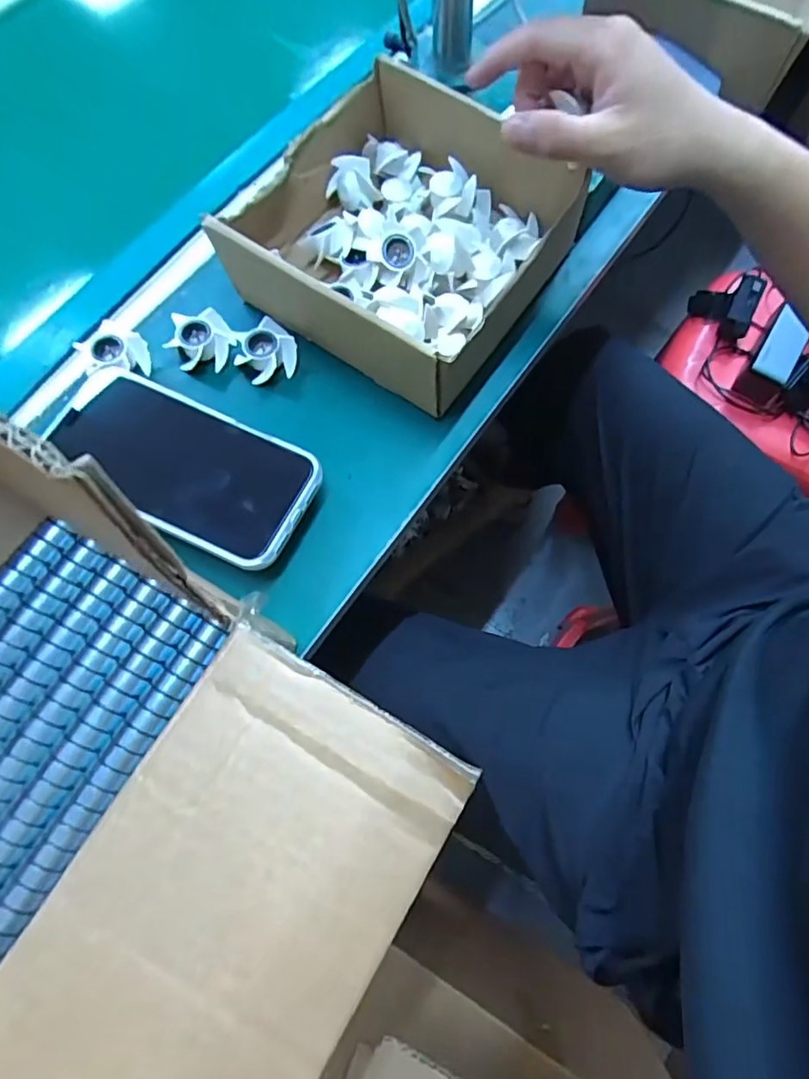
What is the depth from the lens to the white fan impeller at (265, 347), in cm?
39.5
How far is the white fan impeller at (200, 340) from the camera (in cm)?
39.4
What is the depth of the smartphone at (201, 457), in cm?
34.6
